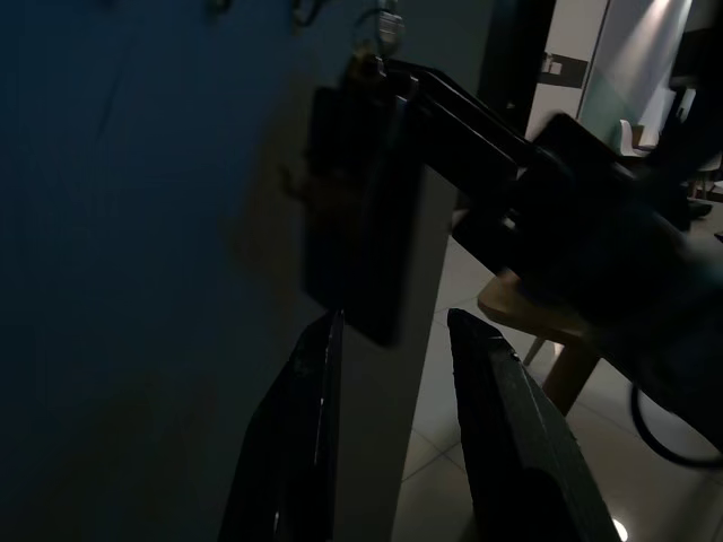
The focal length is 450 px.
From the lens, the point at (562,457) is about 2.7 inches away.
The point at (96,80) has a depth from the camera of 7.0 inches.
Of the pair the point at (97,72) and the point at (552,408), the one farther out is the point at (97,72).
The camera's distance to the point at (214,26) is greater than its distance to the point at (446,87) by 1.2 inches.
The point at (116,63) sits 7.1 inches from the camera.
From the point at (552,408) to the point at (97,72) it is 7.8 inches.
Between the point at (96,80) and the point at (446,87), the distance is 5.4 inches.
